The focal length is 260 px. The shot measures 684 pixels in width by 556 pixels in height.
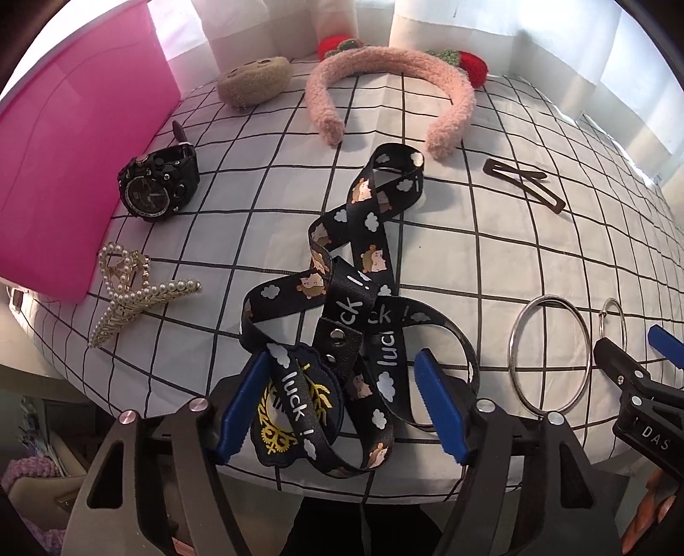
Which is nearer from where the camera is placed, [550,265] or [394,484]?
[394,484]

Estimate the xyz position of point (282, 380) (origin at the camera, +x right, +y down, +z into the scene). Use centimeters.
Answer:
(-2.5, 4.0, 10.5)

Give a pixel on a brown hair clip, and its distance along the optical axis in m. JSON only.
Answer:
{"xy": [526, 184], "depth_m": 0.153}

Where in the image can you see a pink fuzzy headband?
(388,60)

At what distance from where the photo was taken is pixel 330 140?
6.54 inches

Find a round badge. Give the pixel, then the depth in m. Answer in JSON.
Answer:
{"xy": [276, 440], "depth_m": 0.106}

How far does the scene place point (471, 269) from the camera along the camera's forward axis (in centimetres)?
13.6

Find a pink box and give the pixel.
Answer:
(73,171)

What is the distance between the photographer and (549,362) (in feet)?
0.37

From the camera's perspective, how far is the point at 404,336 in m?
0.13

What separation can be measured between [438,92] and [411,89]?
0.03 meters

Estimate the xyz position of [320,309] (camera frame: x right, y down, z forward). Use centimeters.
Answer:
(-1.1, 1.2, 13.5)

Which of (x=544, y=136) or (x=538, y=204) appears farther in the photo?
(x=544, y=136)

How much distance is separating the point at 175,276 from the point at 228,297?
0.05 meters

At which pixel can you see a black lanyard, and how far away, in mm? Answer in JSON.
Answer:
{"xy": [364, 300], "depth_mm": 110}

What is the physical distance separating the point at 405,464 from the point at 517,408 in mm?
68

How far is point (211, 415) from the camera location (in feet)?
0.23

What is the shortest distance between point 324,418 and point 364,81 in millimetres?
285

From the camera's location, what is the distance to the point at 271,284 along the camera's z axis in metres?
0.13

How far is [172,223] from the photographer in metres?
0.17

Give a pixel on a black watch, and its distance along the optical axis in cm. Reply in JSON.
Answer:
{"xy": [158, 184], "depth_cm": 13.6}

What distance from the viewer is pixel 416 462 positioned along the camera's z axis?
0.10 m

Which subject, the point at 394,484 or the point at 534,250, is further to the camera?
the point at 534,250
